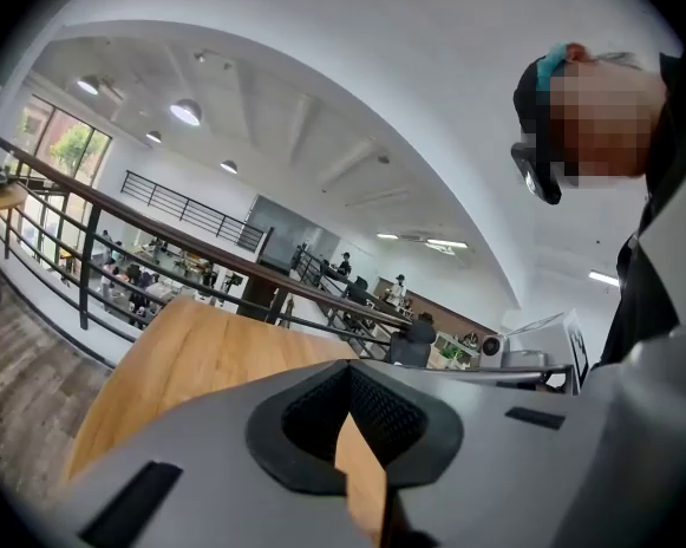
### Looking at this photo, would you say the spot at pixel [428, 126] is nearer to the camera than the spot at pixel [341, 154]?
yes

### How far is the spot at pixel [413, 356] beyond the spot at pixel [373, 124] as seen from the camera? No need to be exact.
0.3 m

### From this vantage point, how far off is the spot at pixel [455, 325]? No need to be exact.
4.3 m

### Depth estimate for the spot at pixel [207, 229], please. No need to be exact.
5.1 m

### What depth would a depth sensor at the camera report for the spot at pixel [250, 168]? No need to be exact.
5.2 m

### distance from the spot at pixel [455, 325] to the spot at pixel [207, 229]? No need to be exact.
8.2 m

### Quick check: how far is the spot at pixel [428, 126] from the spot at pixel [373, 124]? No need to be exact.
0.5 m

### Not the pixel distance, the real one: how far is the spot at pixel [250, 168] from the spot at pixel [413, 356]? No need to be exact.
6.8 m

